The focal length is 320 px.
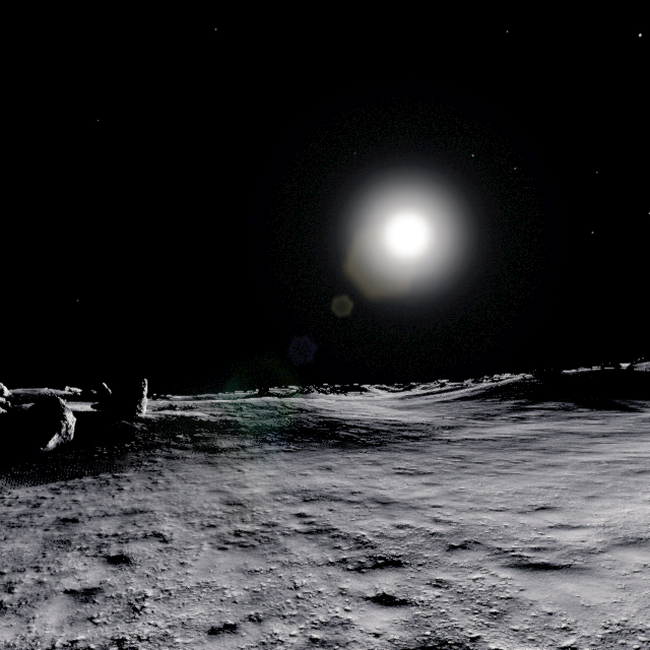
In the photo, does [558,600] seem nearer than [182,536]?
Yes

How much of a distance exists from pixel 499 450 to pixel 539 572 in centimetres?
930

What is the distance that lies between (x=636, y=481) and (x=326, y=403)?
24775mm

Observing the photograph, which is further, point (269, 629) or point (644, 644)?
point (269, 629)

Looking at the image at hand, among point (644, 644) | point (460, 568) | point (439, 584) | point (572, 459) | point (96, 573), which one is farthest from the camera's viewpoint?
point (572, 459)

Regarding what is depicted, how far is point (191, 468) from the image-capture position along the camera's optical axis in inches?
561

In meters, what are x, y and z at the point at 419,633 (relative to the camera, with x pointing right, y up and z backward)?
(1.16, -3.78, -3.98)

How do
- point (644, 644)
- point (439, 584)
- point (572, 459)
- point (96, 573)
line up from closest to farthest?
1. point (644, 644)
2. point (439, 584)
3. point (96, 573)
4. point (572, 459)

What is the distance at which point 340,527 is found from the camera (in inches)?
295

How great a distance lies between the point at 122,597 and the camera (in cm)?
548

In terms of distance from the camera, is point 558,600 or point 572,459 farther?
point 572,459

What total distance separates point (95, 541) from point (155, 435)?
1380 centimetres

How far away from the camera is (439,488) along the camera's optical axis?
958 centimetres

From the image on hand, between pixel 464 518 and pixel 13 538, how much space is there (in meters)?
11.4

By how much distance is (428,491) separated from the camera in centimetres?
941

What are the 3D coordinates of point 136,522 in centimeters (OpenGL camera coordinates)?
(-512, -537, -884)

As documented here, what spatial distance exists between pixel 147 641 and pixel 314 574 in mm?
2541

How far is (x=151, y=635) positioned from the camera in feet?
14.8

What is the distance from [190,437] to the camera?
19719 mm

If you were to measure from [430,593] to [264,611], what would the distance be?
2451 millimetres

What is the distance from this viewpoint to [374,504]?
8.79 meters

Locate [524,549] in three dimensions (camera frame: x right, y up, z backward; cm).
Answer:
(348, -392, -567)

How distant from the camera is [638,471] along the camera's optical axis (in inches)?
352
